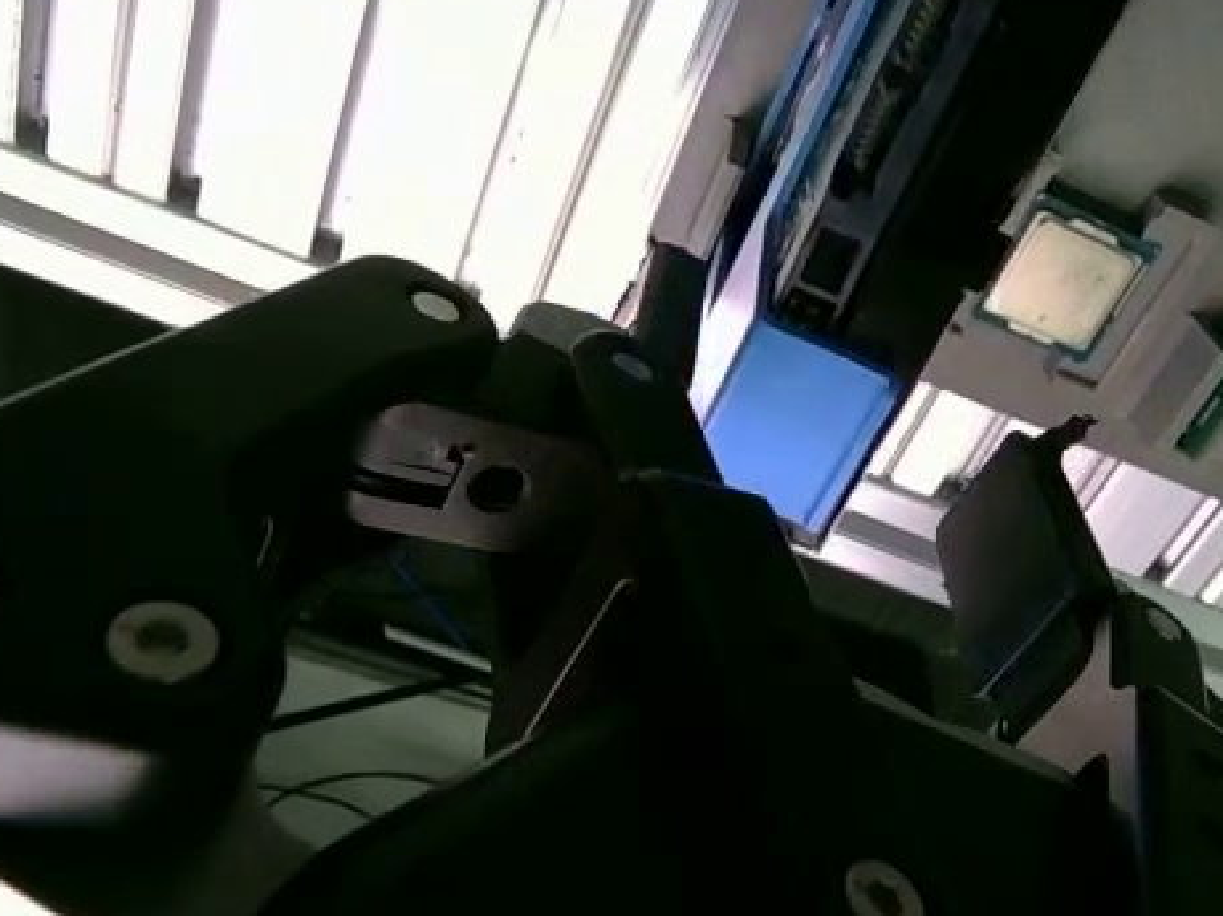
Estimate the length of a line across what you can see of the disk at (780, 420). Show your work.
Physical size: about 2.2 cm
Endpoints: (726, 391), (863, 466)
Size in pixels = sqrt((863 - 726)^2 + (466 - 391)^2) = 156 px
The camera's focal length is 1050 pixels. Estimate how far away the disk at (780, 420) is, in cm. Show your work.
Depth = focal length * physical size / size in pixels = 1050 * 2.2 / 156 = 14.8 cm
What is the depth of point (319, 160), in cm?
28.0
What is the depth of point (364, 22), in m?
0.262
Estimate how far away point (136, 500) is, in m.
0.069
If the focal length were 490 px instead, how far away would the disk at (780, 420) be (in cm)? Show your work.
Depth = focal length * physical size / size in pixels = 490 * 2.2 / 156 = 6.9 cm
